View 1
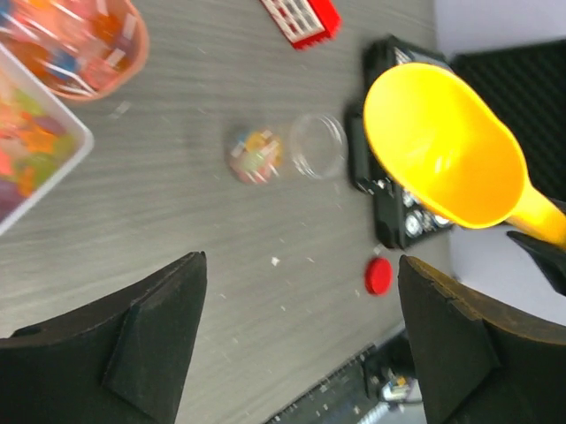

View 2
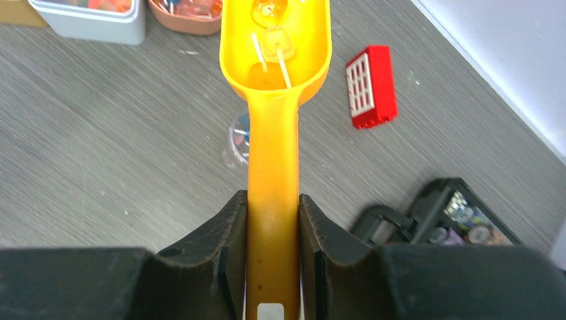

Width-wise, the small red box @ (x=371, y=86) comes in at 6.5 cm.
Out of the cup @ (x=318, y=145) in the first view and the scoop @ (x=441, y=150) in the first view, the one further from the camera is the cup.
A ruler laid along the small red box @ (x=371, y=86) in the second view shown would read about 10.5 cm.
